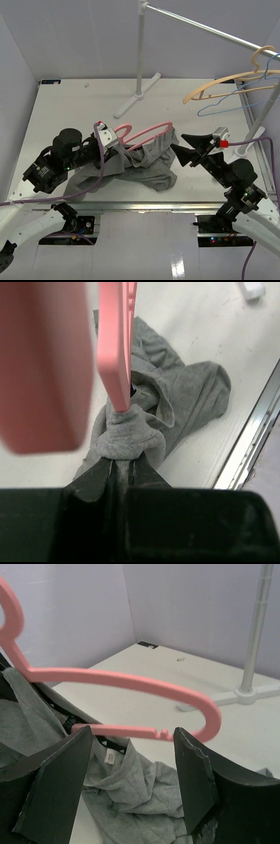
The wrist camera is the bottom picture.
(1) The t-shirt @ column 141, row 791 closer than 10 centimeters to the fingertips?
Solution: no
